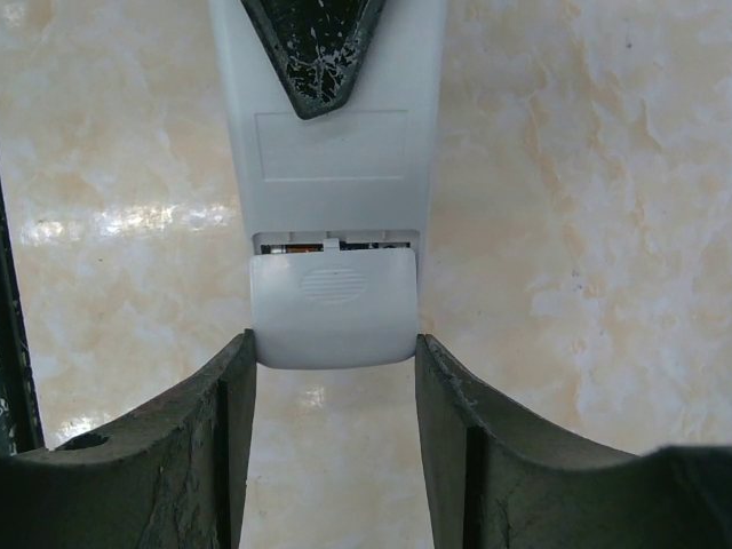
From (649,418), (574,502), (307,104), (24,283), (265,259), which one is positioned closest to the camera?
(574,502)

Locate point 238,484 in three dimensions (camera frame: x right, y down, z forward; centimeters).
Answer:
(-2.9, 4.8, 11.2)

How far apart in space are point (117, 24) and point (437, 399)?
8.21 inches

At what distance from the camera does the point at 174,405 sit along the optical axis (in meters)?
0.09

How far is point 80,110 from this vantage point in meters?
0.21

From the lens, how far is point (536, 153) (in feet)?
0.81

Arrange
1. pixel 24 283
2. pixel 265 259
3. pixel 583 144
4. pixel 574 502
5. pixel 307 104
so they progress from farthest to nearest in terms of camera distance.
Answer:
1. pixel 583 144
2. pixel 24 283
3. pixel 265 259
4. pixel 307 104
5. pixel 574 502

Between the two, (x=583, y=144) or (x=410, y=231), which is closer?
(x=410, y=231)

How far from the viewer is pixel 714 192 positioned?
0.866 ft

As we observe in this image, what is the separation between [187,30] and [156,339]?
0.453 feet

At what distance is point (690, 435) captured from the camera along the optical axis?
0.28 metres

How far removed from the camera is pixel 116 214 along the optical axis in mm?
215

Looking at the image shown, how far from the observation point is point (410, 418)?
24.7cm

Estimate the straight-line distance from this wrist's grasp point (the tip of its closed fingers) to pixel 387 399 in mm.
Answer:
105

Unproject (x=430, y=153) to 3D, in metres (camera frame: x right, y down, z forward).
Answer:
(0.017, -0.031, 0.130)

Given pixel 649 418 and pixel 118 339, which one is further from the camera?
pixel 649 418

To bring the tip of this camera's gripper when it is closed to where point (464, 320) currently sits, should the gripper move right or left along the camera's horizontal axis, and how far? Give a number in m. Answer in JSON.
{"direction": "right", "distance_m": 0.057}

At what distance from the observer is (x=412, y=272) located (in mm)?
146

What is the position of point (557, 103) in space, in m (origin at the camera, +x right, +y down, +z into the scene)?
(0.094, -0.084, 0.245)

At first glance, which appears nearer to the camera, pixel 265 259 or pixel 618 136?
pixel 265 259

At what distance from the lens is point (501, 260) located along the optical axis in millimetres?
247

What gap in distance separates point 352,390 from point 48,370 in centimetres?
13.9

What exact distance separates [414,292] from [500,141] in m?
0.13

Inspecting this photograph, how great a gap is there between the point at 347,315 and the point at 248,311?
3.87 inches

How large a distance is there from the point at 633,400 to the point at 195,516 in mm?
257

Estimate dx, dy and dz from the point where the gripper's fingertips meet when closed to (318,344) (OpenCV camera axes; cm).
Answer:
(-0.5, -0.1, -0.5)

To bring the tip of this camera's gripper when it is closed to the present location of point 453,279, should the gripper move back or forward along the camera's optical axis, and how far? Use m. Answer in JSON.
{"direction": "forward", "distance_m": 0.096}
